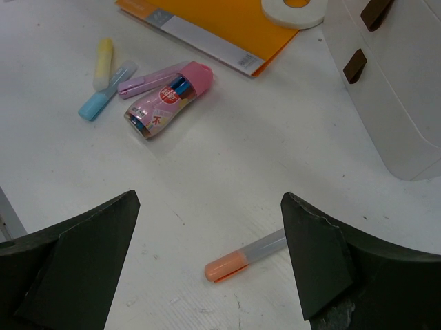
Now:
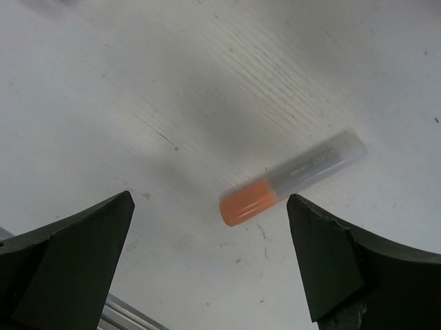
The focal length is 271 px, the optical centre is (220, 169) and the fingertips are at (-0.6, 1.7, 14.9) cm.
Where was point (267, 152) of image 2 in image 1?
[243, 232]
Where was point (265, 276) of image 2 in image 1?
out of view
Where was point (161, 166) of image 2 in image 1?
[171, 236]
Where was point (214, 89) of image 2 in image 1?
[213, 189]
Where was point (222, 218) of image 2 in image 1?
[207, 279]
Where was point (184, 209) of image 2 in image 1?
[180, 271]
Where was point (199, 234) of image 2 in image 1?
[187, 295]
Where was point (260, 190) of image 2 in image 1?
[236, 256]
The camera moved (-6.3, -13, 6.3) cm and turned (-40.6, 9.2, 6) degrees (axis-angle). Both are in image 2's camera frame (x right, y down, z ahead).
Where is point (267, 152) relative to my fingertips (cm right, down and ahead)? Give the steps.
In image 1: (243, 232)
Lens distortion: small
Without the rotation = (243, 232) rotated by (40.6, -9.2, -6) degrees = (193, 27)
Parallax in y = 27 - 152 = -125 px
Pixels from centre = 27 - 169 = -142 px
Depth = (focal length × move down - pixels from centre × move ahead) / parallax = (271 × (-13) - (-142) × 6.3) / (-125) = (-3523 - (-894.6)) / (-125) = -2628.4 / (-125) = 21.0 cm
Right of the camera = (x - centre x) × depth / focal length = (267 - 220) × 21.0 / 271 = 3.6 cm
Down from the camera = (y - centre y) × depth / focal length = (152 - 169) × 21.0 / 271 = -1.3 cm
Offset = (right, down, depth) - fingertips = (3.6, -1.3, 21.0) - (-0.6, 1.7, 14.9) = (4.2, -3.0, 6.1) cm
Between the fingers? no
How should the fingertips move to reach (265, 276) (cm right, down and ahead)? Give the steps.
In image 1: out of view, so can't triangulate
Depth by eye ≈ 24.7 cm
Right of the camera = (x - centre x) × depth / focal length = (265 - 220) × 24.7 / 271 = 4.1 cm
Down from the camera = (y - centre y) × depth / focal length = (276 - 169) × 24.7 / 271 = 9.8 cm
Offset = (right, down, depth) - fingertips = (4.1, 9.8, 24.7) - (-0.6, 1.7, 14.9) = (4.7, 8.1, 9.8) cm
Between the fingers? no
